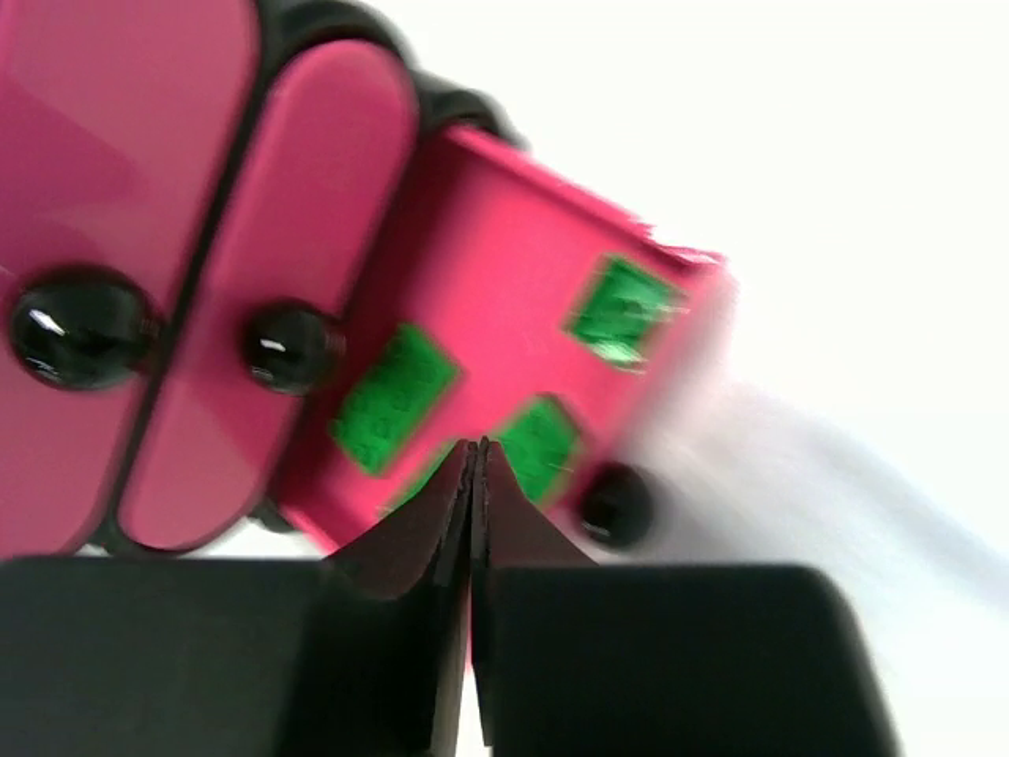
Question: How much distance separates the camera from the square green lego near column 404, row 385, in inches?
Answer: 10.4

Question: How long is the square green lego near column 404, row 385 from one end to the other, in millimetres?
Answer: 62

